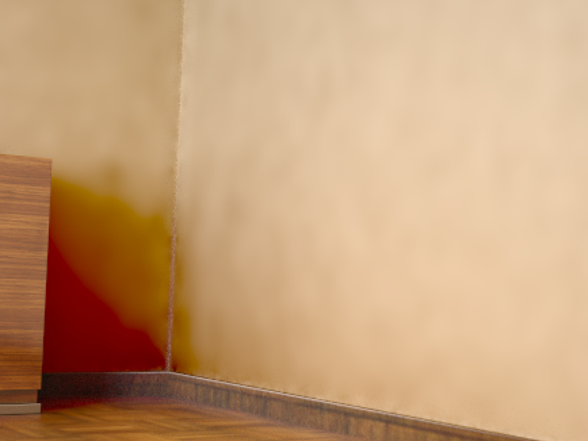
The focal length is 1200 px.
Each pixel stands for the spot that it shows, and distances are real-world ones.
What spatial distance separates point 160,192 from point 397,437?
1627 millimetres

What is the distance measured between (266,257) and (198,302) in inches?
19.3

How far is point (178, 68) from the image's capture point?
5.01 meters

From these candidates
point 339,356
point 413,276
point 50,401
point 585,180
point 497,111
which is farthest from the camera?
point 50,401

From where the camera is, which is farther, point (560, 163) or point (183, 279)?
point (183, 279)

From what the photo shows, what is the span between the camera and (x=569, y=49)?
133 inches

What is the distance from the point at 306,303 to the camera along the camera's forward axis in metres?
4.26

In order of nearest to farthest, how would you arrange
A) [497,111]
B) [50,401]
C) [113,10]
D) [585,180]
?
1. [585,180]
2. [497,111]
3. [50,401]
4. [113,10]

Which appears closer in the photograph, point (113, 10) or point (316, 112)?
point (316, 112)

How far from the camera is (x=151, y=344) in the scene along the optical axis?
16.1 feet

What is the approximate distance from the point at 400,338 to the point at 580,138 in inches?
36.0

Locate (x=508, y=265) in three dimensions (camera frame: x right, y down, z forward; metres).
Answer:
(0.62, 0.13, 3.52)

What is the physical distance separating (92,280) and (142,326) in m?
0.30

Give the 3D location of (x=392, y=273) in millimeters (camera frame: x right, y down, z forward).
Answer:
(314, 172, 3916)

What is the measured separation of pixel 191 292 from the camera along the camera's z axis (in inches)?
192

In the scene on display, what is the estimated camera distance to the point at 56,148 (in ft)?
15.3

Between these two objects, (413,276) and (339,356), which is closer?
(413,276)

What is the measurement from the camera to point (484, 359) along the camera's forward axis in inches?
141

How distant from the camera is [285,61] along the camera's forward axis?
4441mm

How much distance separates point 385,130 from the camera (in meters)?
3.98

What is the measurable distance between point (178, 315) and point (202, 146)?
0.71m

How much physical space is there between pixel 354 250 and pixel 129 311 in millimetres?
1208

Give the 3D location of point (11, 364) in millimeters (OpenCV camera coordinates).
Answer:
(-974, 498, 4079)
